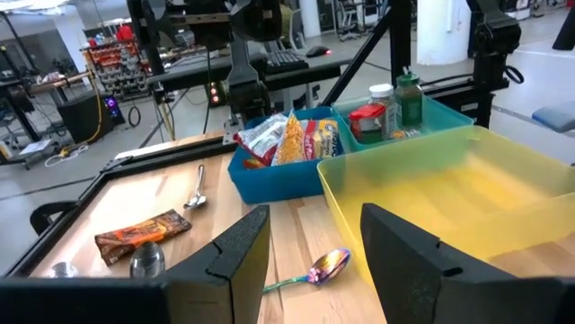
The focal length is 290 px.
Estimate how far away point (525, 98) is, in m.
2.490
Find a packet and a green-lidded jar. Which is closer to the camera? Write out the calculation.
Packet: at (119, 242), depth ≈ 40.2 cm
Green-lidded jar: at (408, 91), depth ≈ 57.8 cm
Compare the depths: 40.2 < 57.8
Closer: packet
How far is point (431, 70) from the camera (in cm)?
365.5
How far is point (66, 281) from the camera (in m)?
0.036
